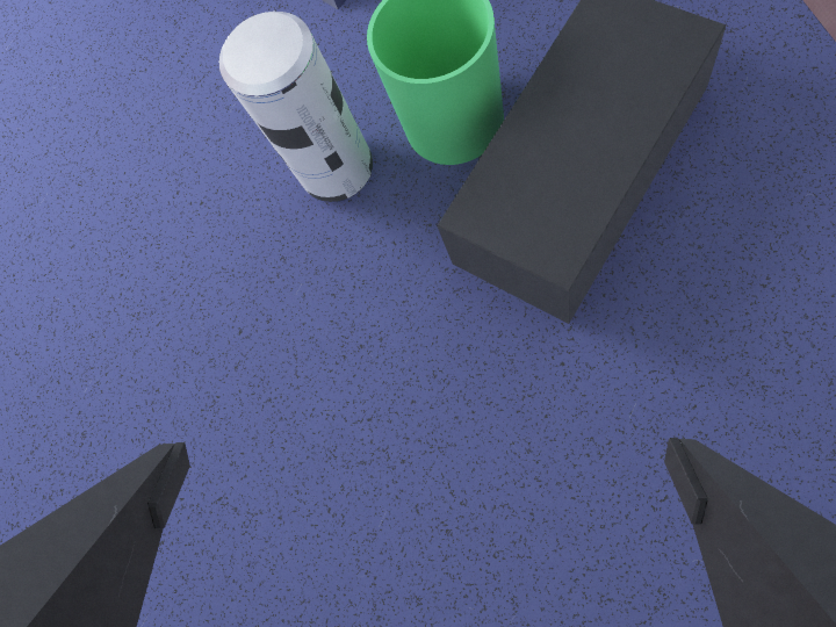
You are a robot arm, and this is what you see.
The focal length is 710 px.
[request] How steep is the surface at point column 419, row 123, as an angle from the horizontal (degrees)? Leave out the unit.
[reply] 88
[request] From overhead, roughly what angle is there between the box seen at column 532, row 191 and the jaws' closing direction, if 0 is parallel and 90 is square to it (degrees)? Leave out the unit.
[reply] 57
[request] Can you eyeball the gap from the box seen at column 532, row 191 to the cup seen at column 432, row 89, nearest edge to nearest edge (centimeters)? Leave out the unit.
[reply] 1.9
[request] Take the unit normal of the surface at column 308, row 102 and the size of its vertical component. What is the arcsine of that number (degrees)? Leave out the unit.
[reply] 0
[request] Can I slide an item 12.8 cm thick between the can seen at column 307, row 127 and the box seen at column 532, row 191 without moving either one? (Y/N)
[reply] N
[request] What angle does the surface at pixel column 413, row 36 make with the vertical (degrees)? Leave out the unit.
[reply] 1
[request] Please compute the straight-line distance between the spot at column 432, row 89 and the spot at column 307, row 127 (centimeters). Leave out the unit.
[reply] 7.4
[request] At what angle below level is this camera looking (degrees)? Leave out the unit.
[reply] 69
